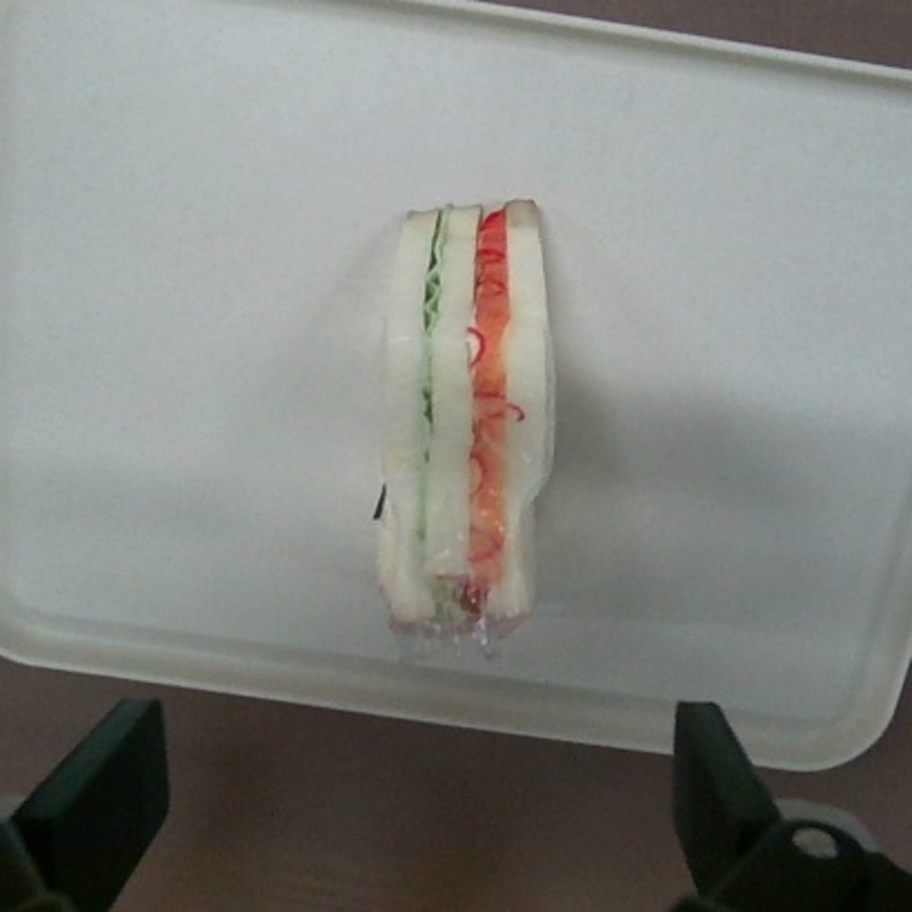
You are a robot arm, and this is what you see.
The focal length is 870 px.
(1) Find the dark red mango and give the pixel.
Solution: There isn't a dark red mango in this view.
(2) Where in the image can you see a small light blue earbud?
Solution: No small light blue earbud in view, so I can't say.
(3) Give the pixel coordinates of the tray.
Solution: column 174, row 159
